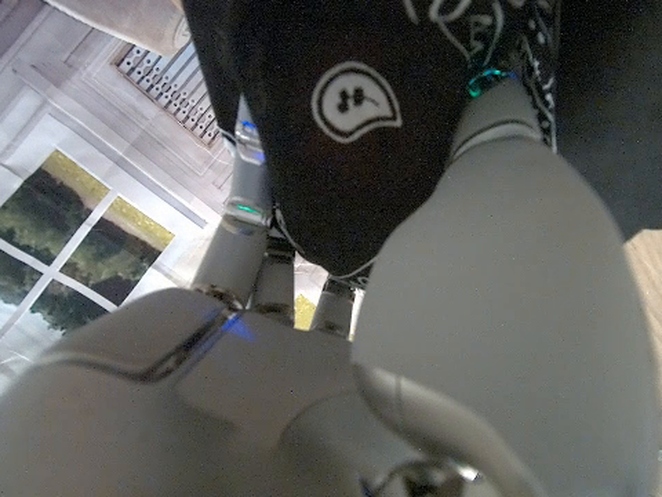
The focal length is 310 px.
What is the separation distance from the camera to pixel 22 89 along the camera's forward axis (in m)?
0.42

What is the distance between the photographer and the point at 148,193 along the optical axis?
0.46 metres

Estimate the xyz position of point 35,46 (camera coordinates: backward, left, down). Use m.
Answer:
(-0.413, 0.344, -0.219)

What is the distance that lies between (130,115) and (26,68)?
103 millimetres

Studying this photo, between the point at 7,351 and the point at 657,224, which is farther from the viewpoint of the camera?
the point at 7,351

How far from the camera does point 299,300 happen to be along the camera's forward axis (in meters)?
0.51

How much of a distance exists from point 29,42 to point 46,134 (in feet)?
0.31

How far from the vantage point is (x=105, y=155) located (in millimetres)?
450

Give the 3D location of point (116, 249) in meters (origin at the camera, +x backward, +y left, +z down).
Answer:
(-0.463, 0.293, 0.002)

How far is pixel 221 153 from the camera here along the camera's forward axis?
479 millimetres

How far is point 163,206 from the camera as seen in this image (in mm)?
470

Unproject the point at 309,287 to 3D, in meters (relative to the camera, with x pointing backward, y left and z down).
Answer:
(-0.516, 0.033, 0.061)

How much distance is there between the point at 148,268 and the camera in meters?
0.47

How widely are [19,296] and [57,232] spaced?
0.09 m

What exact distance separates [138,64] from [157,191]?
15.2cm

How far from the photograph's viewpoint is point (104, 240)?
458 millimetres

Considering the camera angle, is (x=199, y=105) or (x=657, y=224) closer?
(x=657, y=224)

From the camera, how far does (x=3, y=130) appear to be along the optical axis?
1.392ft

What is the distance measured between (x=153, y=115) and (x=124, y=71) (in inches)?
2.18

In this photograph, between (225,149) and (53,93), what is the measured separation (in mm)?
198
